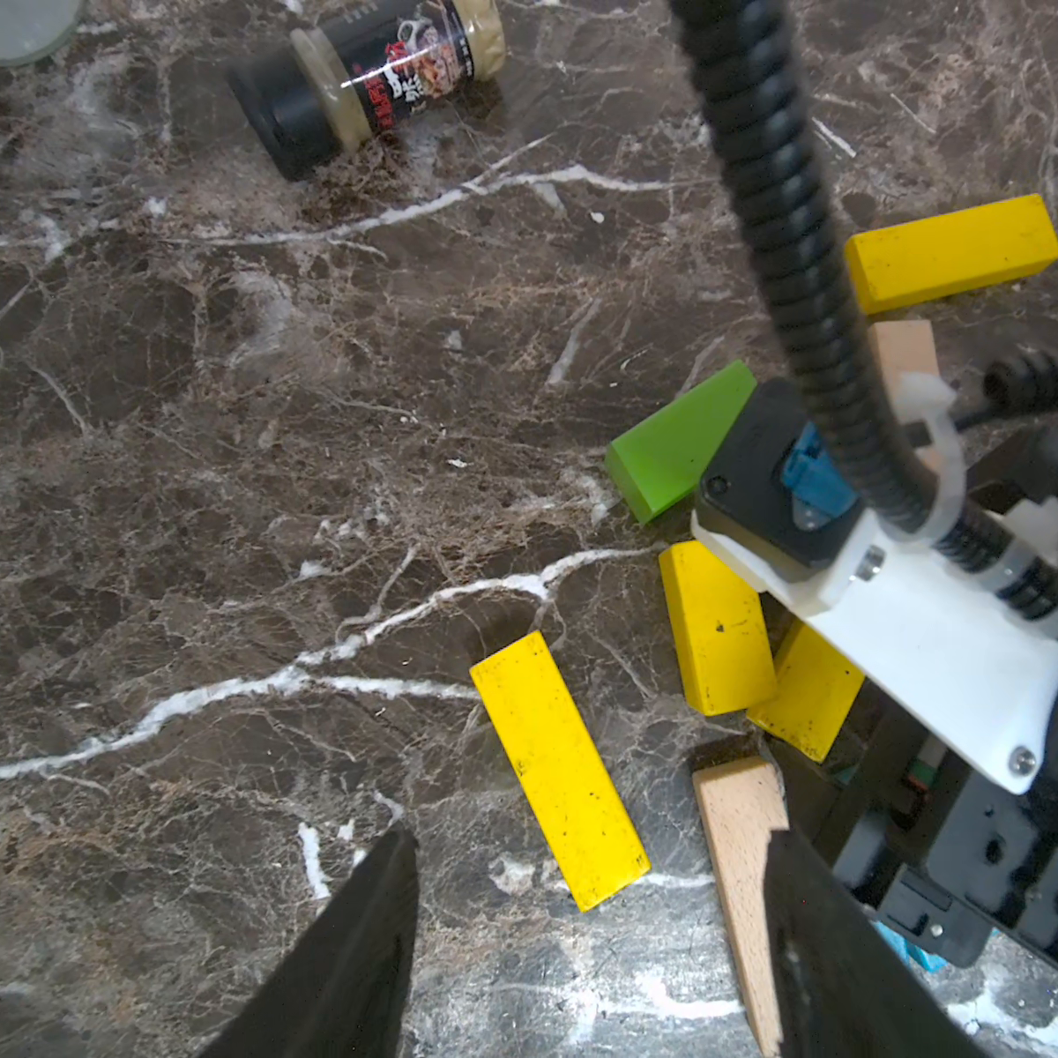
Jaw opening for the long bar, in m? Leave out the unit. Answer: 0.029
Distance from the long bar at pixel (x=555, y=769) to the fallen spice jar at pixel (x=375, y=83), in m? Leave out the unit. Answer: 0.256
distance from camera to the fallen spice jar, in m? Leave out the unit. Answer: 0.233
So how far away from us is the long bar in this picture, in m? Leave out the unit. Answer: 0.215
